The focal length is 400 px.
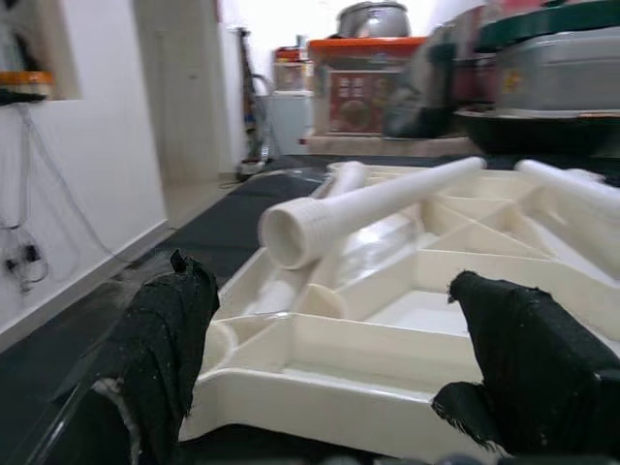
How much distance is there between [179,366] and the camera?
0.075 meters

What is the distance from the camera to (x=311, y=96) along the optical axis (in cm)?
123.4

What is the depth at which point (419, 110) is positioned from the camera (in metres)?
1.168

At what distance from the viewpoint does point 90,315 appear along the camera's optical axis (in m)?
0.295

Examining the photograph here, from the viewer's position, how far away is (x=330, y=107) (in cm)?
122.4

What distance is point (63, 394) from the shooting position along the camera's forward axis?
0.185ft

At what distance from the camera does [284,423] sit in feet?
0.576

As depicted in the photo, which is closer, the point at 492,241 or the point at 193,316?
the point at 193,316

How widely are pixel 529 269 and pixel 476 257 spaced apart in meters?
0.039

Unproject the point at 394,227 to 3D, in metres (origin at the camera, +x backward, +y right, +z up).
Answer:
(-0.397, 0.082, 0.005)

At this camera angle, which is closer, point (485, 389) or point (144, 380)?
point (144, 380)

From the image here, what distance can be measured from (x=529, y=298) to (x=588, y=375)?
0.064ft

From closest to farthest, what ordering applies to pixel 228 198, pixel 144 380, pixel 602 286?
pixel 144 380 < pixel 602 286 < pixel 228 198

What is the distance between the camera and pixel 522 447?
2.99 inches

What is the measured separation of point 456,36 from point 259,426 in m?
1.227

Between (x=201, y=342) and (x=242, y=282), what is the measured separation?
175 millimetres

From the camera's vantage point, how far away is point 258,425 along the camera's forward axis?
7.04 inches

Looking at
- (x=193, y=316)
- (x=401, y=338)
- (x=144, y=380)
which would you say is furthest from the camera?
(x=401, y=338)

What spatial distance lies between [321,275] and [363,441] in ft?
0.433

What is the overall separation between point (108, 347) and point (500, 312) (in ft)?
0.251

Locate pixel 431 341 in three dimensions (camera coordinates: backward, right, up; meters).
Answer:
(-0.208, 0.062, -0.057)

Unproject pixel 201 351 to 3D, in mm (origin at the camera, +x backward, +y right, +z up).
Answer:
(-91, -26, -27)

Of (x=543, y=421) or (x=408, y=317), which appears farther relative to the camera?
(x=408, y=317)
